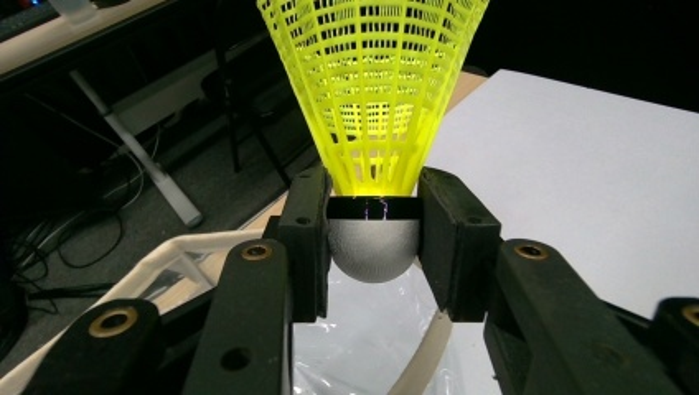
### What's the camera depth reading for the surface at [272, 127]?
1.70 m

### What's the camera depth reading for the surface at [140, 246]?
1.37 m

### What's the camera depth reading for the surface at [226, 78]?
1.01 m

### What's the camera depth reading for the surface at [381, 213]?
0.09 m

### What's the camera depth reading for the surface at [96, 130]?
1.49 m

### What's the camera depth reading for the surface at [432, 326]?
0.11 m

